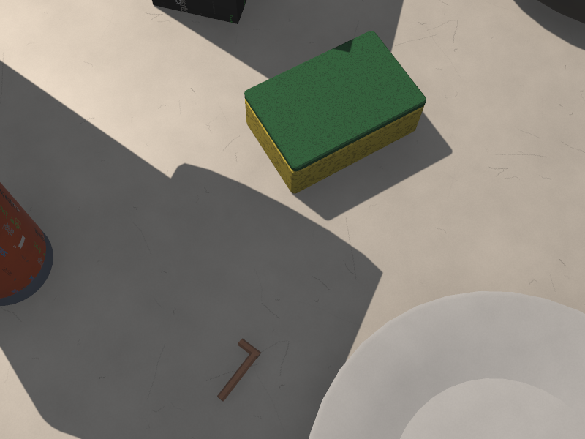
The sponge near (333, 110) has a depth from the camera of 17.1 inches.
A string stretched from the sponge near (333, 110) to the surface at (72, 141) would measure 7.2 inches.
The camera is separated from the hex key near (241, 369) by 15.8 inches.
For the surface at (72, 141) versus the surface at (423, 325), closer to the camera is the surface at (423, 325).
